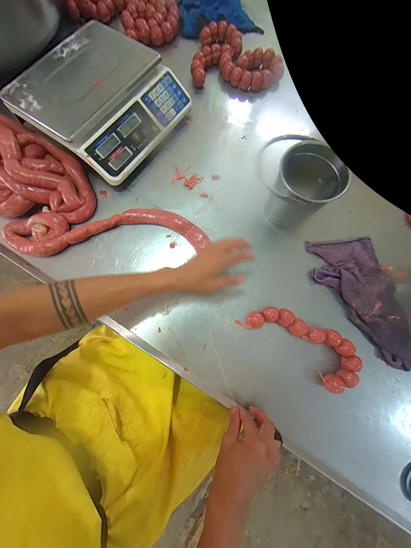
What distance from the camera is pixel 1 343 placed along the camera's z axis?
0.239 metres

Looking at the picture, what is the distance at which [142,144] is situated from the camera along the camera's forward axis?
1.526 ft

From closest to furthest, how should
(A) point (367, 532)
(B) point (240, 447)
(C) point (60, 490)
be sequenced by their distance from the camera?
(C) point (60, 490), (B) point (240, 447), (A) point (367, 532)

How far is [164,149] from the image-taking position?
509 millimetres

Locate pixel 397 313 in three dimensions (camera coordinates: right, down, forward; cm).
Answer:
(42.6, 8.6, 41.0)

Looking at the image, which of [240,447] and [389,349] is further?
[389,349]

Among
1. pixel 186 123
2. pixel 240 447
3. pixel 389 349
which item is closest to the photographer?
pixel 240 447

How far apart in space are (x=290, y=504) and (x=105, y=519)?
1344mm

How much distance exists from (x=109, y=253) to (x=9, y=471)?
0.368 metres

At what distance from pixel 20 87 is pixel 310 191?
2.297 ft

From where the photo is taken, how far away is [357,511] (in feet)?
3.579

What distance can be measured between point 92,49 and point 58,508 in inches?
33.65

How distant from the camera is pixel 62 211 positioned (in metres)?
0.455

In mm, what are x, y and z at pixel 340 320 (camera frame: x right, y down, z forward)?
(313, 107, 430)

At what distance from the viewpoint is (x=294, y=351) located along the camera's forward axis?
42.0 centimetres

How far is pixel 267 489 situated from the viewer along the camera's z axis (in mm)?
1052

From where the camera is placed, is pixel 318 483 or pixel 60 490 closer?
pixel 60 490

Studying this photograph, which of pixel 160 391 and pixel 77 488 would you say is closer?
pixel 77 488

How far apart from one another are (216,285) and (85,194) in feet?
1.315

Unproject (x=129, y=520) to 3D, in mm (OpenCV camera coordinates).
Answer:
(-117, 380, 287)

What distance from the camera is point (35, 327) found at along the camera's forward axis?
0.860 ft

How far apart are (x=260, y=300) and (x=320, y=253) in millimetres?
187

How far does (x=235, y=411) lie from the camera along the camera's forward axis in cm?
36.4
